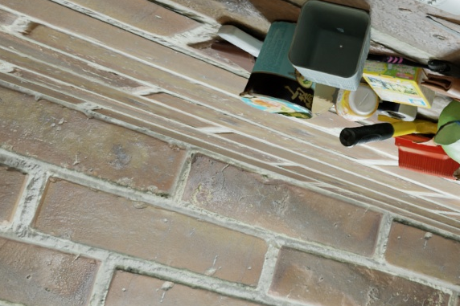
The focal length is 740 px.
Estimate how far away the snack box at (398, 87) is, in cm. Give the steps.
Endpoints: (362, 78), (433, 92)
True size ≈ 11.1 cm
Size in pixels = √((433 − 362)² + (92 − 78)²) = 72 px
Distance from the camera = focal length × true size ÷ size in pixels = 740 × 11.1 ÷ 72 = 114.1 cm
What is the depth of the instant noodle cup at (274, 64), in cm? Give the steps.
Endpoints: (277, 21), (277, 113)
True size ≈ 13.3 cm
Size in pixels = 113 − 21 = 92 px
Distance from the camera = focal length × true size ÷ size in pixels = 740 × 13.3 ÷ 92 = 107.0 cm
